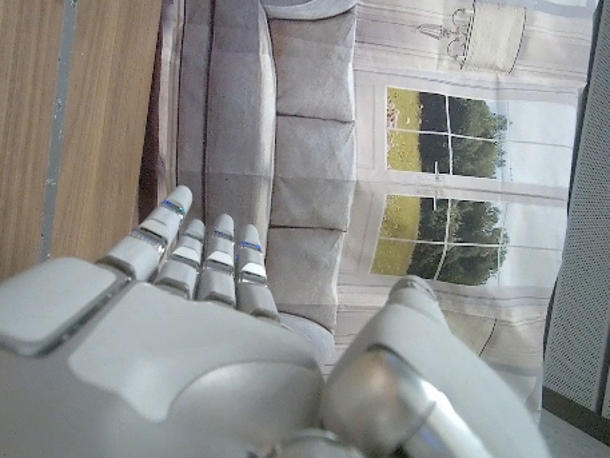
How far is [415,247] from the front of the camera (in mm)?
606

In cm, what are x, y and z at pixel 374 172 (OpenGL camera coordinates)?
(12.5, 9.6, -57.2)

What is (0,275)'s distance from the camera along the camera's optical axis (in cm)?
19.2

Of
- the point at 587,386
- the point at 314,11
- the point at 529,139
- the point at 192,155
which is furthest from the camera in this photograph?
the point at 587,386

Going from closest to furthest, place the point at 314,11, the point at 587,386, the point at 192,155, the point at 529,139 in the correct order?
the point at 192,155 → the point at 314,11 → the point at 529,139 → the point at 587,386

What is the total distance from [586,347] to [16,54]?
5.778 feet

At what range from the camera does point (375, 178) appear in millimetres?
571

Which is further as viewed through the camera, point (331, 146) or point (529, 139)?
point (529, 139)

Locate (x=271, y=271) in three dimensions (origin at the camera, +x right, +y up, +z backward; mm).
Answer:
(-69, -79, -584)

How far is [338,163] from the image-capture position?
55.5cm

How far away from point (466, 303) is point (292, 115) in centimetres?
50.0

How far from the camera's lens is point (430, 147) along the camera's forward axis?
607mm

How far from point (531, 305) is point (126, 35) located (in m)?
0.889

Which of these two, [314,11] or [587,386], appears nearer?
[314,11]

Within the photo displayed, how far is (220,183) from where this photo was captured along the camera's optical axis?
0.523m

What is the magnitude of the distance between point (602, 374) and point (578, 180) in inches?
26.72

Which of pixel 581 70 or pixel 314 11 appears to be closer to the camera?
pixel 314 11

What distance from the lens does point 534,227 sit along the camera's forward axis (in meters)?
0.672

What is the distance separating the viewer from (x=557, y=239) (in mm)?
689

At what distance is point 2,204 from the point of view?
0.185 m

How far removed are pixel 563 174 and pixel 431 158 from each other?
0.299 metres

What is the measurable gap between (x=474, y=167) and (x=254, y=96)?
44.5 cm

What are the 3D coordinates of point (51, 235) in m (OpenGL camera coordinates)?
(-0.236, -0.006, -0.251)
